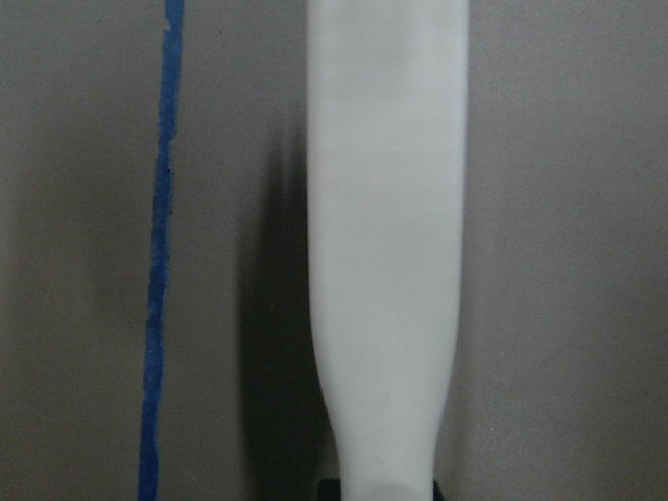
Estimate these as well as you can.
The real-world distance between the surface at column 516, row 346 and the surface at column 419, row 449 is approximately 13.9 centimetres.
The 3D distance between the surface at column 626, row 453 and the surface at column 308, row 53 comes to 24.2 centimetres.
The depth of the surface at column 467, row 297 exceeds that of the surface at column 308, row 53 by 12.0 centimetres.
The estimated distance from the surface at column 69, row 474 to the surface at column 467, row 297 is 21.8 centimetres.
The surface at column 69, row 474 has a depth from the camera of 24.2 centimetres.
Measured from the camera, the surface at column 516, row 346 sits behind the surface at column 419, row 449 by 12.1 centimetres.
Measured from the camera, the surface at column 626, row 453 is 23.7 centimetres away.
Measured from the camera, the surface at column 356, row 476 is 12.0 centimetres away.
